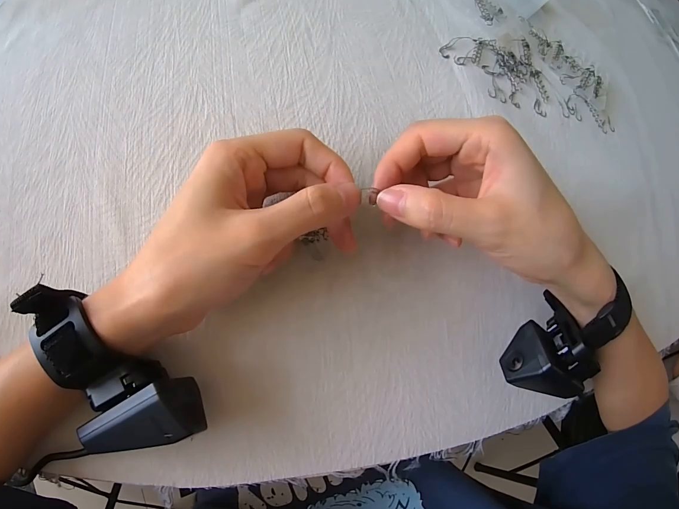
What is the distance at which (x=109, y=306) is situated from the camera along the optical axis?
4.95 inches

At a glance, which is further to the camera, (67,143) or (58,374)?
(67,143)

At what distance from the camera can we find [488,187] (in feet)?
0.509

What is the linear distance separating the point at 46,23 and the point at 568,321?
452mm

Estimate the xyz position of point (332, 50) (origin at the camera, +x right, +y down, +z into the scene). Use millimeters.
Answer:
(1, -142, 227)

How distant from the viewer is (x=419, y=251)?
0.705ft

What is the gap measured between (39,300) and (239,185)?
4.21 inches

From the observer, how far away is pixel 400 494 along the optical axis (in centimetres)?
28.0

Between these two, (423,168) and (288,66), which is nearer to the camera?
(423,168)

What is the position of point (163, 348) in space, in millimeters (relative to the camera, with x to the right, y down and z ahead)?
(-95, 52, 178)

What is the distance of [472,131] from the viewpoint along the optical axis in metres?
0.150

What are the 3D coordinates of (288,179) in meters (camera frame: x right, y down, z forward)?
(-0.024, -0.037, 0.174)

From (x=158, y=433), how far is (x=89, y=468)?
90 millimetres

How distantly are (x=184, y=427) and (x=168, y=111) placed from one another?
7.34 inches

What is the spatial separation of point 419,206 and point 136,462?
0.679ft

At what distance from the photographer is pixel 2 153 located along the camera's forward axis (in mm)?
174

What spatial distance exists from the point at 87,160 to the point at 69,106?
2.12 inches

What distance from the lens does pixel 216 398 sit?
0.181 meters

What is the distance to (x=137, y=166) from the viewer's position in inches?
7.57

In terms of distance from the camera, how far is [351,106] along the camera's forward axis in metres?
0.222
